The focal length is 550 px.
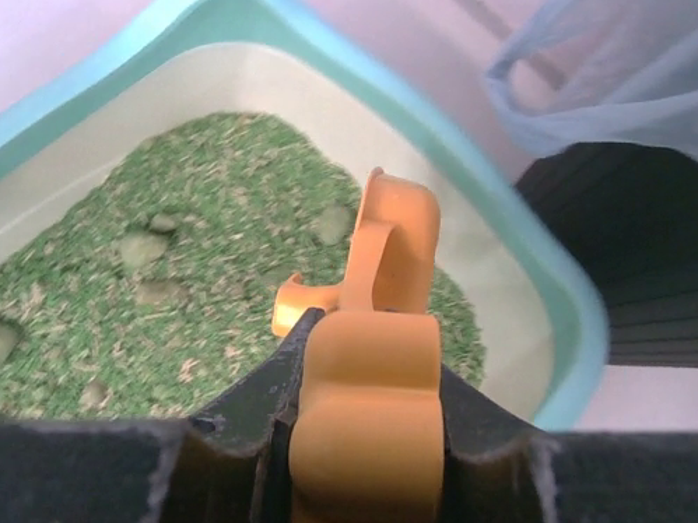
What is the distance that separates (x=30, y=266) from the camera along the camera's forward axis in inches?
13.78

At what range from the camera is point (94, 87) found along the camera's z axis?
0.251 meters

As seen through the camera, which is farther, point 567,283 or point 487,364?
point 487,364

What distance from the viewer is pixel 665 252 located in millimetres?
244

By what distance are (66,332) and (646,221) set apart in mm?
338

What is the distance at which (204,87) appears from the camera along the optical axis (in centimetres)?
36.6

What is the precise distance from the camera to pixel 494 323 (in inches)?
15.29

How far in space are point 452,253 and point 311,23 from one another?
193 millimetres

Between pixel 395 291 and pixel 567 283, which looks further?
pixel 567 283

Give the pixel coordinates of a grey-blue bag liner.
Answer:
(691, 77)

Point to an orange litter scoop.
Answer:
(382,259)

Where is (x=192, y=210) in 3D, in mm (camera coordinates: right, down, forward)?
(-109, -36, 384)

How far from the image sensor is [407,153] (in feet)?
1.150

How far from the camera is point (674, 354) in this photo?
0.298 m

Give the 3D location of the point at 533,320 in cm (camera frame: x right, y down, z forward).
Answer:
(11.8, 3.8, 34.6)

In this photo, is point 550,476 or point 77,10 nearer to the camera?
point 550,476

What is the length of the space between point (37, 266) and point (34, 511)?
1.195ft

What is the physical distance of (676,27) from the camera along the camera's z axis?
0.688 feet

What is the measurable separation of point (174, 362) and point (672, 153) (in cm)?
30.0
